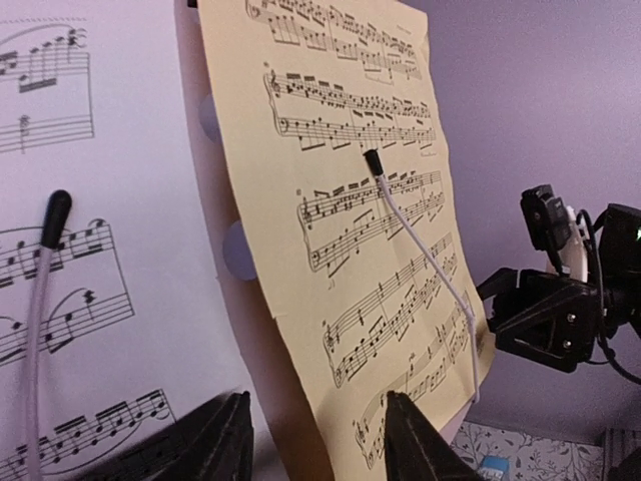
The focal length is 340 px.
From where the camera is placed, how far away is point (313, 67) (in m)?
0.133

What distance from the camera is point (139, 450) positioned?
0.235ft

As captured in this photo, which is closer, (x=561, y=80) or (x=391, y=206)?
(x=391, y=206)

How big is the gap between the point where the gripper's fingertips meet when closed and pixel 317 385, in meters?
0.017

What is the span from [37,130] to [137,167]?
0.030 m

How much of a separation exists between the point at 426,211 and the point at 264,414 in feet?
0.499

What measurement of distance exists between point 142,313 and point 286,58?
0.104 meters

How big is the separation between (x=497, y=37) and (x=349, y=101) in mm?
544

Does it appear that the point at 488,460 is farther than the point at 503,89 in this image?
No

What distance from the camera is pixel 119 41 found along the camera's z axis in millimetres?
78

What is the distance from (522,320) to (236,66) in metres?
0.229

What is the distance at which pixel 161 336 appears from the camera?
0.273 ft

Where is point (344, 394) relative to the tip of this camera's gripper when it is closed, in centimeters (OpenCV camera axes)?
(1.0, 0.9, 2.8)

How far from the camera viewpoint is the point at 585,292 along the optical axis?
193 mm

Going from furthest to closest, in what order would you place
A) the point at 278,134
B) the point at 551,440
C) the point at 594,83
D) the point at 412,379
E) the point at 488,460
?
the point at 551,440 → the point at 594,83 → the point at 488,460 → the point at 412,379 → the point at 278,134

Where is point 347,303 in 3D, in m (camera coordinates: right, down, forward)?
(0.012, 0.026, 0.133)

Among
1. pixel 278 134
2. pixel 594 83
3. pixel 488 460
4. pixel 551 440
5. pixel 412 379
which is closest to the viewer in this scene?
pixel 278 134

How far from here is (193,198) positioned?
9.6 cm

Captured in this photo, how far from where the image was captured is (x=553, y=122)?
46.7 cm

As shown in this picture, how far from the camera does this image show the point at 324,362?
0.381ft

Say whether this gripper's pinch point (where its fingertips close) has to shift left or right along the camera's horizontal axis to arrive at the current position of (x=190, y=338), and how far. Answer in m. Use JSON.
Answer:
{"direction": "left", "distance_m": 0.036}

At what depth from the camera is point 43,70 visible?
61 mm

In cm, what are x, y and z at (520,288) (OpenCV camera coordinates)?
(19.2, 4.9, 28.1)

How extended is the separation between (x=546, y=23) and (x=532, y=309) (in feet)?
1.765

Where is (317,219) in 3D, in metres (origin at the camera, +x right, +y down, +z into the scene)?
(0.000, -0.006, 0.125)

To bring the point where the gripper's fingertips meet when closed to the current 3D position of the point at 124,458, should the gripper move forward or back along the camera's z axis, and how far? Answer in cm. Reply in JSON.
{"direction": "back", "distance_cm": 2.6}
